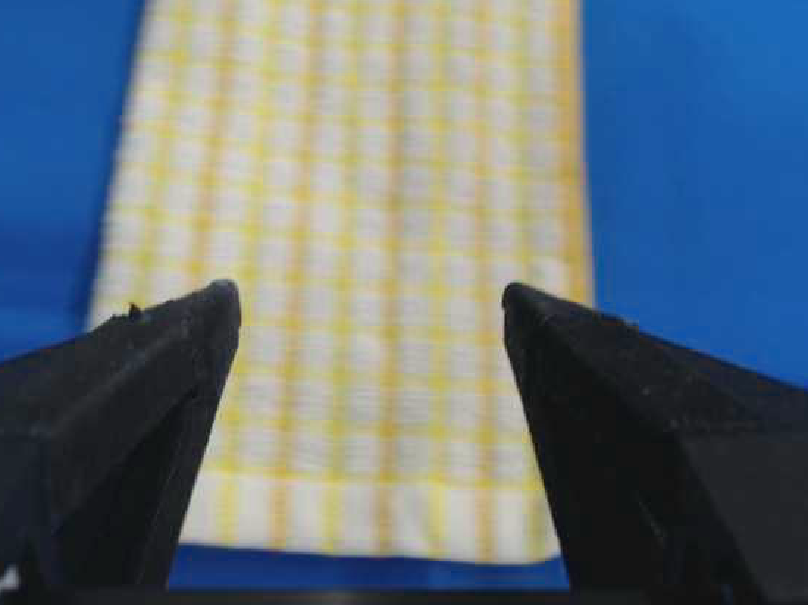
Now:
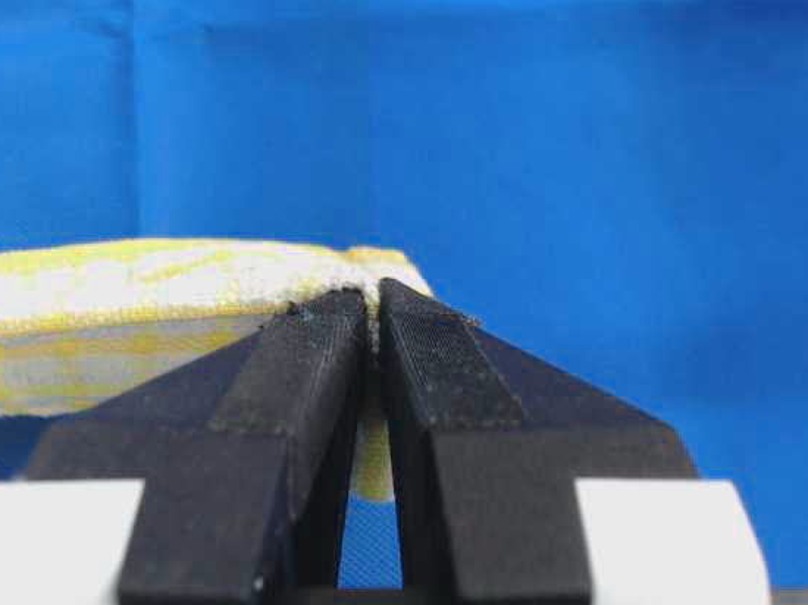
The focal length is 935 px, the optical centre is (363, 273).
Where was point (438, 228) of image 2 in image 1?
out of view
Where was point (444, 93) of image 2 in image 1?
out of view
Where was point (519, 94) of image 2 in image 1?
out of view
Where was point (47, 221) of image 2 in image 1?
out of view
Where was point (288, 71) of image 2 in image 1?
out of view
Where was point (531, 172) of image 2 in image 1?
out of view
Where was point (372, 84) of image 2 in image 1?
out of view
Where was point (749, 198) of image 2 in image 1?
out of view
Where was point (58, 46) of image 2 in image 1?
out of view
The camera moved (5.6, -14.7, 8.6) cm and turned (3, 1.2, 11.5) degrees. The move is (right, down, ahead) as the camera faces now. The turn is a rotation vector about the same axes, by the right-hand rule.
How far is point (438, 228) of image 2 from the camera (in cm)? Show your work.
In image 1: out of view, so can't triangulate
Estimated depth: about 27.5 cm
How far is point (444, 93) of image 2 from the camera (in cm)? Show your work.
In image 1: out of view, so can't triangulate
Estimated depth: about 29.7 cm
